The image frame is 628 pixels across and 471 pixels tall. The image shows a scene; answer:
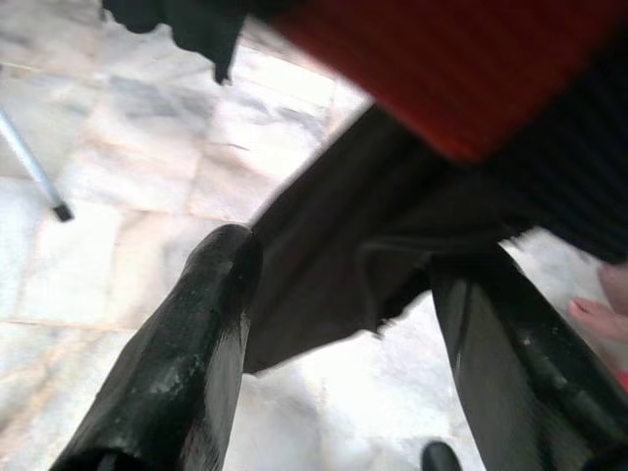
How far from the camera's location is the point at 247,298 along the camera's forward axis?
0.078 meters

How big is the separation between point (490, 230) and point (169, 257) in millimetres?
755

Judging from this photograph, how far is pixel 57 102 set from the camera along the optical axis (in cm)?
86.2

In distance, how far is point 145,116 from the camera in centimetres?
88.9

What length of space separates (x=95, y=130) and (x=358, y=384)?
75.8cm

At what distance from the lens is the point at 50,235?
2.392ft

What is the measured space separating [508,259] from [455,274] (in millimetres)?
10

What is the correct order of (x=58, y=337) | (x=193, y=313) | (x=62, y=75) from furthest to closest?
(x=62, y=75), (x=58, y=337), (x=193, y=313)

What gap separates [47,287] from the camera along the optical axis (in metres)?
0.686

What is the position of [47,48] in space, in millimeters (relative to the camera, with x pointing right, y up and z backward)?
(-634, 446, -924)

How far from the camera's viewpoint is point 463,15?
70 millimetres

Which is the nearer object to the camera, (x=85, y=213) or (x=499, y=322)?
(x=499, y=322)

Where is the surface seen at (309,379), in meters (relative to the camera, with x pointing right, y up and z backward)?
(-0.010, -0.254, -0.700)

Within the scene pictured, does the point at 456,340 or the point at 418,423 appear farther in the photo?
the point at 418,423

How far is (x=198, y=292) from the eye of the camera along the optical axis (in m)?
0.066

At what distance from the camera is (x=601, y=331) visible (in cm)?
79.7

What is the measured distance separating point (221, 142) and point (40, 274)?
44.2 cm
